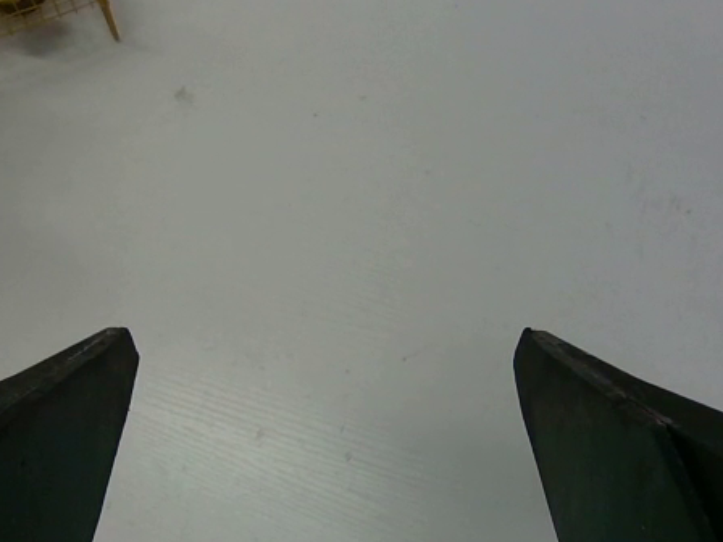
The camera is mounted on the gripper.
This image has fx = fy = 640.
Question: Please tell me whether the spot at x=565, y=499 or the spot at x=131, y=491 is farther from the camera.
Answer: the spot at x=131, y=491

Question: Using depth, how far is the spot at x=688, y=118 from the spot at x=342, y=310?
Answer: 11.7 inches

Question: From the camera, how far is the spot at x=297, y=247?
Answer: 16.8 inches

